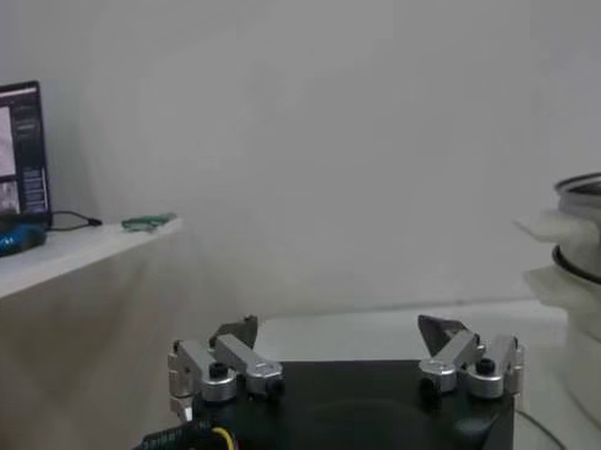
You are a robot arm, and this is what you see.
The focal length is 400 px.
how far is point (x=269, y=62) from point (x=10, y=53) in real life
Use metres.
0.498m
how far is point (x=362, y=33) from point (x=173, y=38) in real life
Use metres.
0.326m
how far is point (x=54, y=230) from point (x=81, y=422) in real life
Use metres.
0.475m
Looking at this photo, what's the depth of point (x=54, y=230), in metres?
0.647m
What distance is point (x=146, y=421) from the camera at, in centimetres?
83.9cm
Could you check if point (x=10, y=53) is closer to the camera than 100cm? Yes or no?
yes
